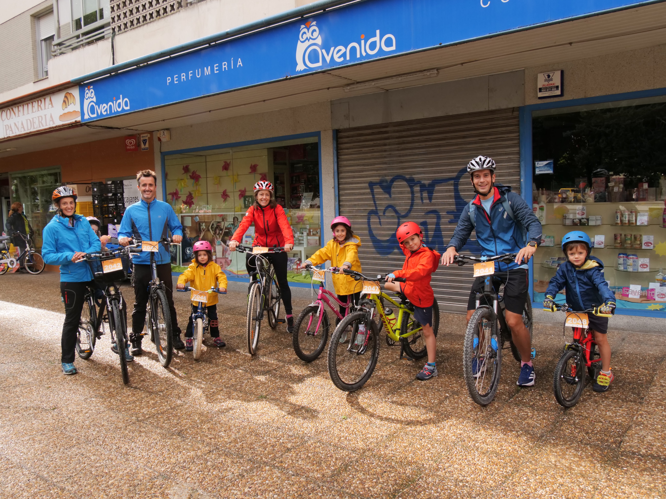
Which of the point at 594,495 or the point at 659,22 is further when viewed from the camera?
the point at 659,22

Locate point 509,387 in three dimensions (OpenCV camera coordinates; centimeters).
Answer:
(149, 117, 420)

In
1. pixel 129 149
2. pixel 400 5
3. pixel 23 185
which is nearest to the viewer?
pixel 400 5

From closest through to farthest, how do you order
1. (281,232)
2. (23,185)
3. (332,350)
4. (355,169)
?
1. (332,350)
2. (281,232)
3. (355,169)
4. (23,185)

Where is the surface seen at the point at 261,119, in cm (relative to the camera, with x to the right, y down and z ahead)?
(-126, -228, 876)

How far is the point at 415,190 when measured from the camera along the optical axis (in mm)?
7191

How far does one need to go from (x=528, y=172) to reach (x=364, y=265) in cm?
279

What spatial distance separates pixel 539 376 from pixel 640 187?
289 centimetres

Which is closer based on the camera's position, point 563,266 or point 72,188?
point 563,266

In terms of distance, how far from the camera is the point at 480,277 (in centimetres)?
426

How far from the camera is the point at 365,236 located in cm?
775

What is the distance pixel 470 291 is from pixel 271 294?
2301mm

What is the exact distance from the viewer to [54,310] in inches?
324

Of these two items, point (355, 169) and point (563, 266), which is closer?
point (563, 266)

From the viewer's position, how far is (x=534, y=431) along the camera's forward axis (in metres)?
3.44

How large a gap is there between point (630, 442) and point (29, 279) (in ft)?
43.1

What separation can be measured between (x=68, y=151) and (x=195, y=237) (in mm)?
5233

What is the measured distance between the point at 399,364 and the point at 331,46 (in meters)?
3.52

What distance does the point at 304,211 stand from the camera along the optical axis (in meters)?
8.66

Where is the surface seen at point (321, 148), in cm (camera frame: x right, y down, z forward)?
(-19, -163, 804)

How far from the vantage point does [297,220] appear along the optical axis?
28.9ft

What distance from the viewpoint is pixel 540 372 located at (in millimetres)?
4555

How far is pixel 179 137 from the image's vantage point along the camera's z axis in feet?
33.3
